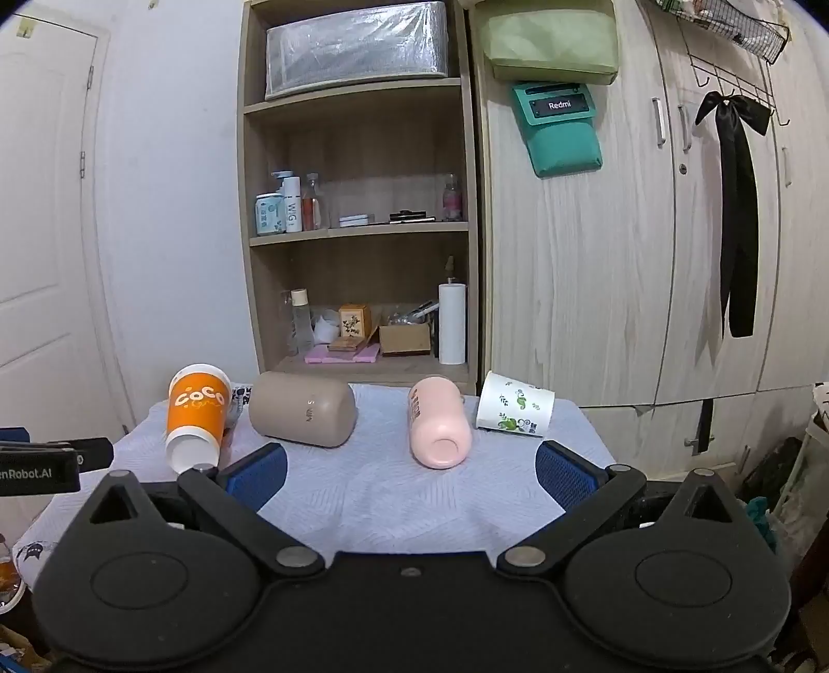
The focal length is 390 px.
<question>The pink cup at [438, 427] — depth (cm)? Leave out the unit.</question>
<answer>35.3</answer>
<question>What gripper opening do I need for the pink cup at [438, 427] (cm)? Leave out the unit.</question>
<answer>6.0</answer>
